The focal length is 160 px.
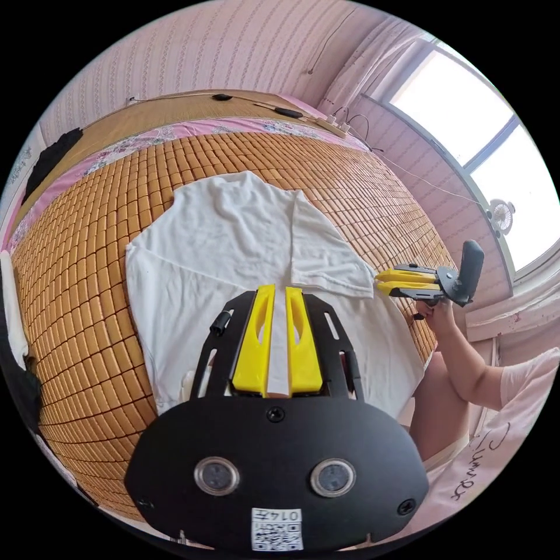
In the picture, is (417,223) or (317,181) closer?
(317,181)

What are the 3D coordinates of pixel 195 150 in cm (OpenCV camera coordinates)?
(-22.8, -35.0, 30.7)

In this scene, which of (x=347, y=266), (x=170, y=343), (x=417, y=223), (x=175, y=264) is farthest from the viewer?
(x=417, y=223)

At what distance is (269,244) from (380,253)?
0.935ft

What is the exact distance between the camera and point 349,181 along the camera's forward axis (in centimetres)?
46.3

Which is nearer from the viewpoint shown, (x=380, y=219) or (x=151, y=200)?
(x=151, y=200)

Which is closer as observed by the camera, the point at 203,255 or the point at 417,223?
the point at 203,255

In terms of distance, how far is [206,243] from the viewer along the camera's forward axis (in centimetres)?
24.0

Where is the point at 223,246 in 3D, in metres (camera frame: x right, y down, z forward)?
(-0.094, -0.061, 0.247)

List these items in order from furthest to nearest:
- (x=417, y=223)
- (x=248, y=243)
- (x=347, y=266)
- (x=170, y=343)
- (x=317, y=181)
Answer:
1. (x=417, y=223)
2. (x=317, y=181)
3. (x=347, y=266)
4. (x=248, y=243)
5. (x=170, y=343)

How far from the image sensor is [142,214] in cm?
21.7

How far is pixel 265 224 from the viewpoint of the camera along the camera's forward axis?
0.28 meters

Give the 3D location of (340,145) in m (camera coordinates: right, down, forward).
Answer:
(0.291, -0.698, 0.618)

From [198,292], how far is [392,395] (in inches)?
15.71

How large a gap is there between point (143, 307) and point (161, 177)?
0.28 metres

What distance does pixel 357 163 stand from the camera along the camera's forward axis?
577 mm

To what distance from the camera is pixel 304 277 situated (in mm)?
269

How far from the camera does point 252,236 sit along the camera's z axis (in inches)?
10.56

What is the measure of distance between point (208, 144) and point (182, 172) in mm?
157

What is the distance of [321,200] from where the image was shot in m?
0.36

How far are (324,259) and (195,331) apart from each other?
24.2cm

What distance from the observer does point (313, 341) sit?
0.08 metres

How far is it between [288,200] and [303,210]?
3.8 centimetres
